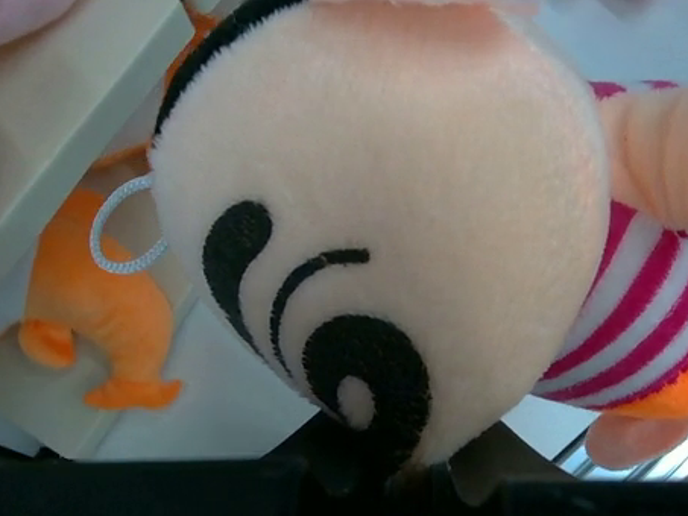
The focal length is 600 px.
What's the spatial distance between the point at <388, 44> and the point at <202, 275>?
(A) 2.0 cm (B) 4.2 cm
B

The point at <3, 114>: how much farther than the point at <202, 275>?
(A) 8.4 cm (B) 23.3 cm (C) 16.6 cm (D) 11.8 cm
C

Tell me the distance from the viewpoint to the point at <388, 44>.
(A) 7.3 cm (B) 10.8 cm
A

